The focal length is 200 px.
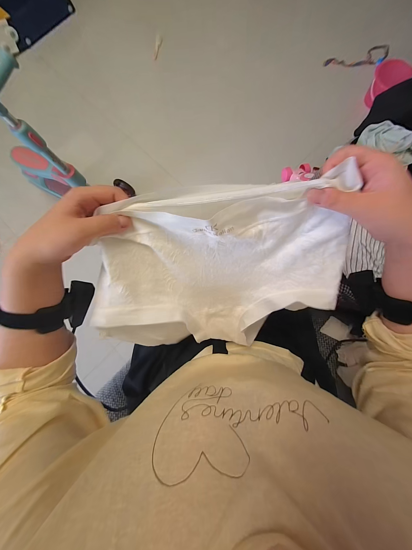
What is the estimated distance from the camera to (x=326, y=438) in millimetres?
199

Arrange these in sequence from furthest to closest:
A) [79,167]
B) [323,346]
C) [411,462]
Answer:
1. [79,167]
2. [323,346]
3. [411,462]

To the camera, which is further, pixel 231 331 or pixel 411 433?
pixel 231 331

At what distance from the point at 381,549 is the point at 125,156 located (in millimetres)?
2575

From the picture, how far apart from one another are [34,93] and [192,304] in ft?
6.336

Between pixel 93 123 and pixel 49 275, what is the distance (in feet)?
7.067

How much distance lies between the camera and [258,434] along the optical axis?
0.218 m

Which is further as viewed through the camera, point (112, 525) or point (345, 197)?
point (345, 197)

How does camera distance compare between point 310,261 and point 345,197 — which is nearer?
point 345,197

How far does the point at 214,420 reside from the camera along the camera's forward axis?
228mm

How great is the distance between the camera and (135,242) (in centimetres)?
26.1

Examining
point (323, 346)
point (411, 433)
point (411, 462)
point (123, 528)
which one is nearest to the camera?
point (123, 528)

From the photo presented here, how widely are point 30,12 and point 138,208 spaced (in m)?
1.908

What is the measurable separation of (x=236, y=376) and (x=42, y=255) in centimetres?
28.6

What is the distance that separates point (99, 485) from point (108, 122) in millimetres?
2467

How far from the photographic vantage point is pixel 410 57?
1.073m

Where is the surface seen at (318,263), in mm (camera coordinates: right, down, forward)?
(149, -15, 271)

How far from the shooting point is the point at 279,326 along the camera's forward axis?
1.345 ft

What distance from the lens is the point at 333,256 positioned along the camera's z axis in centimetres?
26.3

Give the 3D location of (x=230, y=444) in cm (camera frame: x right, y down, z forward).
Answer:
(2.5, 17.2, 20.7)

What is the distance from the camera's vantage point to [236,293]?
0.318m

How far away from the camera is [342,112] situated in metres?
1.119

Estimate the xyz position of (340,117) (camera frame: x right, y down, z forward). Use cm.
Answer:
(74.5, -87.3, 113.3)
